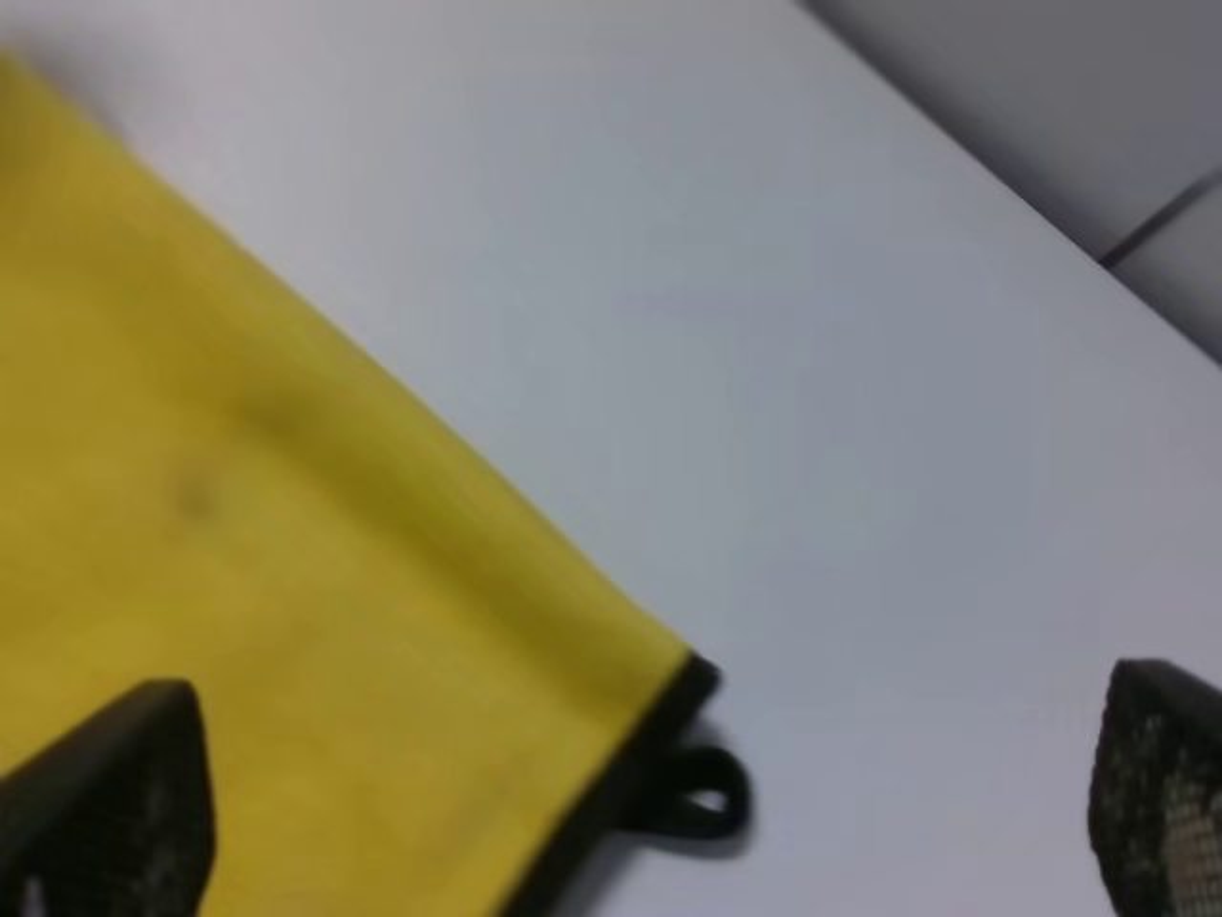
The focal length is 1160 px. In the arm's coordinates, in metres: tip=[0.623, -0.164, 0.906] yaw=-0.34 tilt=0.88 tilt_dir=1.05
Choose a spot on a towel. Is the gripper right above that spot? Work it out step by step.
Towel: at (287, 574)
Spot straight below the gripper: (474, 896)
Error right in the picture ≈ -0.043 m
Error up in the picture ≈ 0.064 m
Picture right, in the arm's axes = (cos(yaw), sin(yaw)) = (cos(-0.34), sin(-0.34)) = (0.943, -0.333)
Picture up, in the arm's axes = (-sin(yaw), cos(yaw)) = (0.333, 0.943)
Move = error right × picture right + error up × picture up = -0.043 × (0.943, -0.333) + 0.064 × (0.333, 0.943) = (-0.019, 0.075) m
New position = tip + move = (0.623, -0.164) + (-0.019, 0.075) = (0.604, -0.089) m
Length of the move = √((-0.019)² + 0.075²) = 0.077 m
Lined up (within 0.02 m)? 0.077 ≥ 0.02, so no
